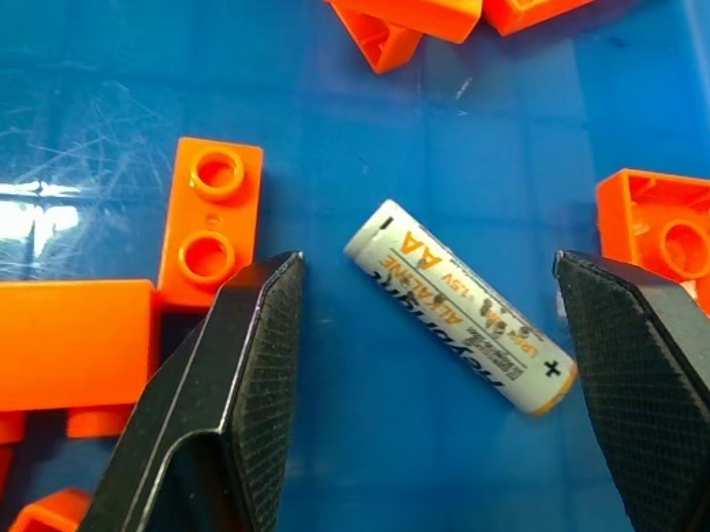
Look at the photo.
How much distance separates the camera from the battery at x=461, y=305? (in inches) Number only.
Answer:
4.1
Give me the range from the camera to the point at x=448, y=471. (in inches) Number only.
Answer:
4.3
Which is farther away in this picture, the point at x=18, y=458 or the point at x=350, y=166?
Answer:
point at x=350, y=166
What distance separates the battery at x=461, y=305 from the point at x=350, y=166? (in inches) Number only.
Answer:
1.5
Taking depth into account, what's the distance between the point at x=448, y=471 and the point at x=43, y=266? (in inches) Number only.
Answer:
3.4
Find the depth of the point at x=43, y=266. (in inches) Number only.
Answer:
4.0
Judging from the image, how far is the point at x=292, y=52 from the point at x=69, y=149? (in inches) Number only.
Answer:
2.1
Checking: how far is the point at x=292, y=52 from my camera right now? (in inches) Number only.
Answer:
4.8
